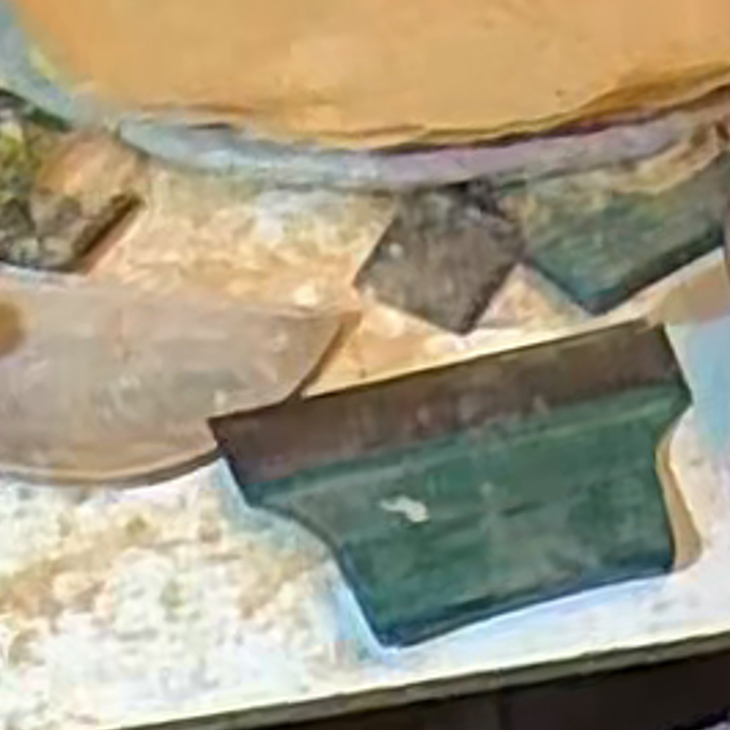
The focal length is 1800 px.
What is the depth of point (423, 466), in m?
0.71
